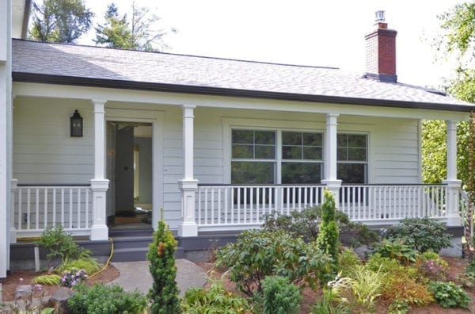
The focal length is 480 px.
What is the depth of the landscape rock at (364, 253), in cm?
918.0
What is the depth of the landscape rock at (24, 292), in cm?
584.4
